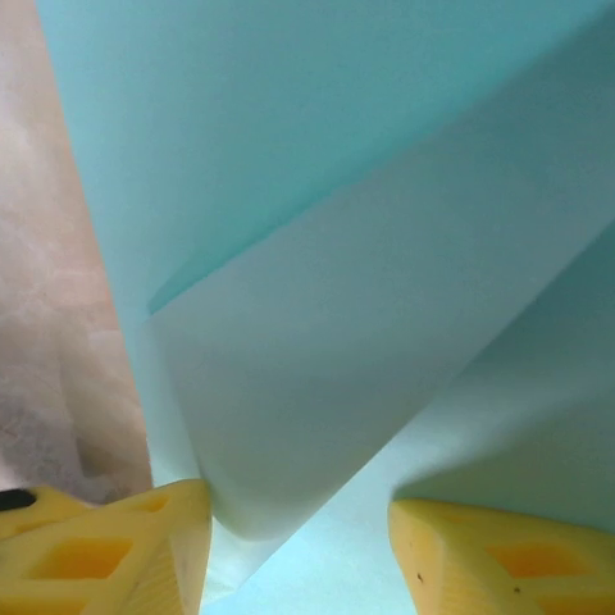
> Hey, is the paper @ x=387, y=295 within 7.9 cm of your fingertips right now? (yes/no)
Yes.
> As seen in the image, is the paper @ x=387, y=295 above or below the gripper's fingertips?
Above.
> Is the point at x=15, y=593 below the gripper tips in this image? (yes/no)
Yes.
